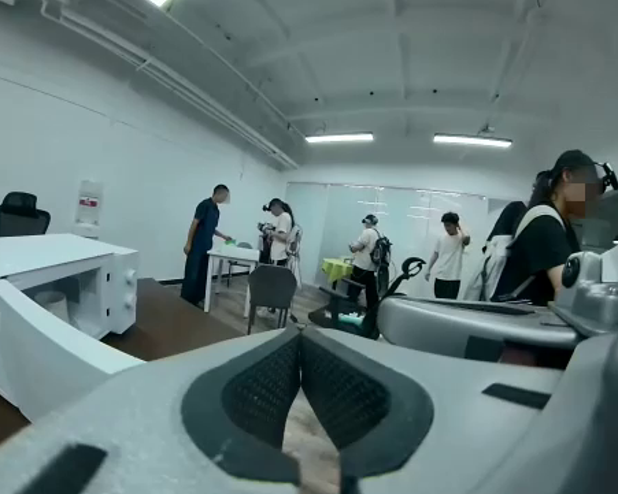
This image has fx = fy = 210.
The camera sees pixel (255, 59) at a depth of 2.2 meters.
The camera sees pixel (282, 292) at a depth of 1.9 meters.
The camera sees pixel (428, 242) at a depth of 3.6 meters.
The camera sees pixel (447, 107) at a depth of 2.5 meters.
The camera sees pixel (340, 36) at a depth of 1.8 meters.
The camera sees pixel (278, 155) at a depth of 3.9 meters.
